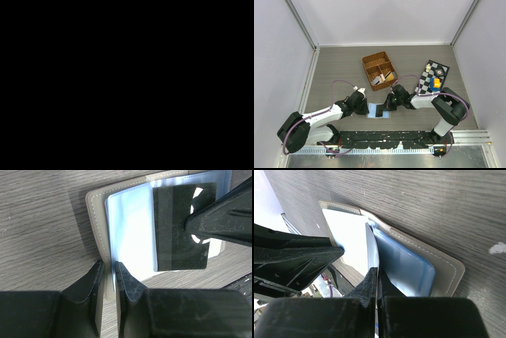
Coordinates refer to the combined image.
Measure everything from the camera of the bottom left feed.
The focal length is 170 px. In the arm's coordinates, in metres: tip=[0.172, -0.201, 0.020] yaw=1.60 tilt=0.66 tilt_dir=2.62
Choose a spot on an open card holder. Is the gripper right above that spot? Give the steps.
Open card holder: pixel (96, 219)
Going straight down, the gripper lands at: (106, 262)
Gap right in the image ≈ -0.009 m
Gap up in the image ≈ 0.040 m
Image right, in the arm's axes = (cos(yaw), sin(yaw)) = (cos(1.60), sin(1.60)) = (-0.029, 1.000)
Image up, in the arm's axes = (-sin(yaw), cos(yaw)) = (-1.000, -0.029)
Move = gap right × image right + gap up × image up = -0.009 × (-0.029, 1.000) + 0.040 × (-1.000, -0.029) = (-0.040, -0.010) m
New position = tip + move = (0.172, -0.201) + (-0.040, -0.010) = (0.132, -0.211) m
Distance to move = √((-0.040)² + (-0.010)²) = 0.041 m
Lined up (within 0.02 m)? 0.041 ≥ 0.02, so no
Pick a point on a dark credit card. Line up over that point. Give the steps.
Dark credit card: pixel (177, 240)
Going straight down, the gripper lands at: (106, 262)
Gap right in the image ≈ 0.071 m
Gap up in the image ≈ 0.016 m
Image right, in the arm's axes = (cos(yaw), sin(yaw)) = (cos(1.60), sin(1.60)) = (-0.029, 1.000)
Image up, in the arm's axes = (-sin(yaw), cos(yaw)) = (-1.000, -0.029)
Move = gap right × image right + gap up × image up = 0.071 × (-0.029, 1.000) + 0.016 × (-1.000, -0.029) = (-0.018, 0.071) m
New position = tip + move = (0.172, -0.201) + (-0.018, 0.071) = (0.154, -0.130) m
Distance to move = √((-0.018)² + 0.071²) = 0.073 m
Lined up before moving (within 0.02 m)? 0.073 ≥ 0.02, so no
